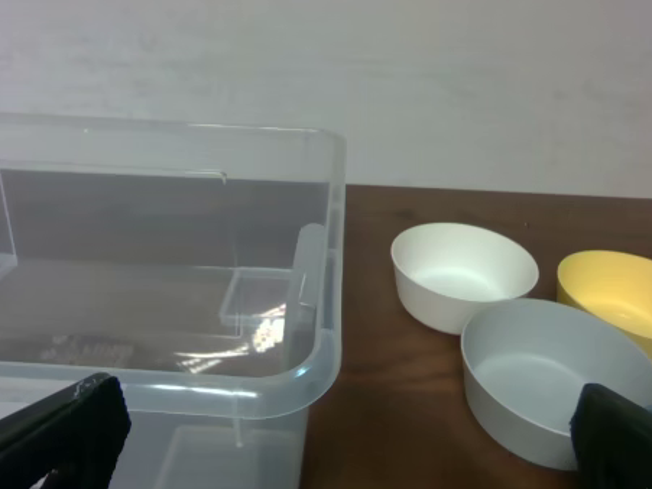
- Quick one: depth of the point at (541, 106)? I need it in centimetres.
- 53.2 centimetres
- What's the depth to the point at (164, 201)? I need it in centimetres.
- 38.0 centimetres
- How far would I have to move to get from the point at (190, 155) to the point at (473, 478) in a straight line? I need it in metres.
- 0.290 metres
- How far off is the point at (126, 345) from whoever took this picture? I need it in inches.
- 13.7 inches
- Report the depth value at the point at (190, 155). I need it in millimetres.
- 359 millimetres
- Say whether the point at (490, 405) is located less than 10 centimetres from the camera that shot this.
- no
